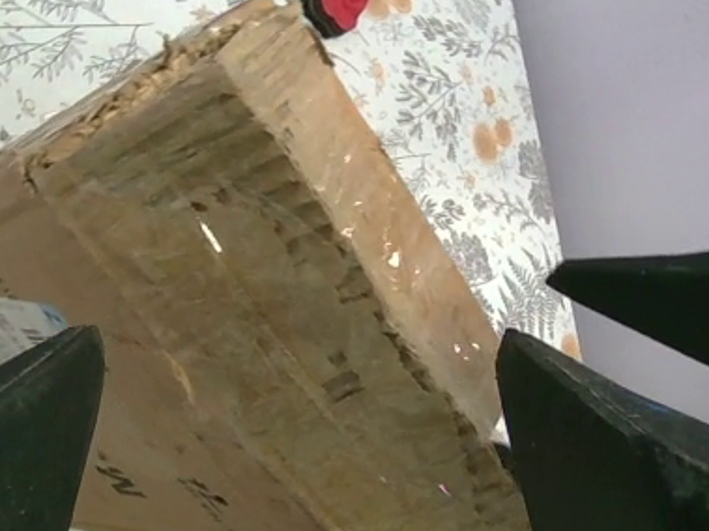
Input: What is the range offset of the spot at x=45, y=60 behind the spot at x=659, y=412? (Unit: cm) A rough figure will do.
Output: Something like 29 cm.
Input: Could you estimate how far the spot at x=436, y=163 is from the camera? (Unit: cm) A rough figure will do.
Output: The spot at x=436, y=163 sits about 65 cm away.
Input: What's the camera depth reading for the spot at x=476, y=86? (Unit: cm) A rough figure will do.
Output: It's about 72 cm away.
Input: Say how far the spot at x=476, y=86 is from the spot at x=571, y=176. (Unit: cm) A rough figure will do.
Output: About 18 cm apart.
Input: Tell me the distance between the camera and the spot at x=245, y=262. (Unit: cm) A rough figure will do.
Output: 17 cm from the camera.
Input: How far apart are the spot at x=245, y=262 and the spot at x=659, y=412 in real space, point to point? (Unit: cm) A rough figure will do.
Output: It's about 10 cm.
